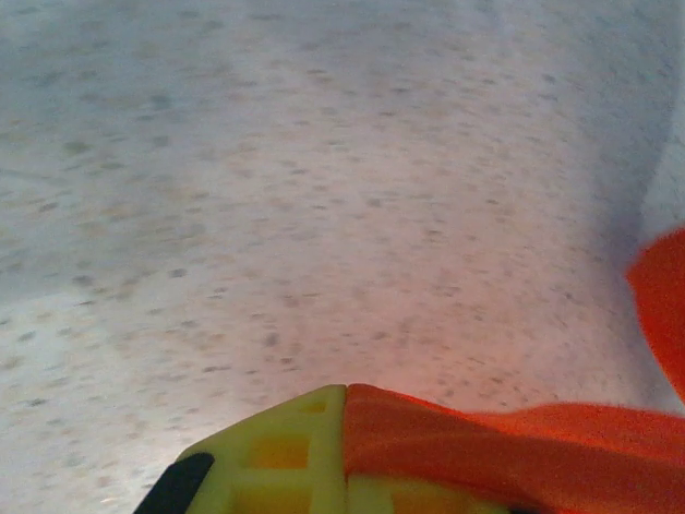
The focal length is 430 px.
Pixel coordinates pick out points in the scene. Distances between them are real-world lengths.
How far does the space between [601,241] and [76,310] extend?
23.6 cm

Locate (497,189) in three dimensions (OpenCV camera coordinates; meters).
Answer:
(0.068, -0.030, 0.187)

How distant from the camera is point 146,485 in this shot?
133 millimetres

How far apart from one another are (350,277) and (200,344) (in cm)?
5.7

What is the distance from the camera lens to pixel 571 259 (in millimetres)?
212

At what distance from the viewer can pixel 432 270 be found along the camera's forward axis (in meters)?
0.175

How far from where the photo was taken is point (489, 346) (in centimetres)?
19.2

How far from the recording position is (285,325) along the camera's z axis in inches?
5.86

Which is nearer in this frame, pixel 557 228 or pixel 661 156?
pixel 557 228

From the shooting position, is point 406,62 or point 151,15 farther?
point 406,62

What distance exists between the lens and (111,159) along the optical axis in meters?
0.122

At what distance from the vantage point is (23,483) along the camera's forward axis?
119mm

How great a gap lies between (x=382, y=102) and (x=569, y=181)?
11.0cm

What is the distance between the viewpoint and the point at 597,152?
0.214m

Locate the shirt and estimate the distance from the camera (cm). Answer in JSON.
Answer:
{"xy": [515, 452], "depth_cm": 6.4}

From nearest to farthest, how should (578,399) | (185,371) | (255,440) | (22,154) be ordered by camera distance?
(255,440), (22,154), (185,371), (578,399)

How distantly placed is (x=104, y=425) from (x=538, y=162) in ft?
0.659

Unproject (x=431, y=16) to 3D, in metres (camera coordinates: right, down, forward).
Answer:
(0.035, -0.094, 0.165)
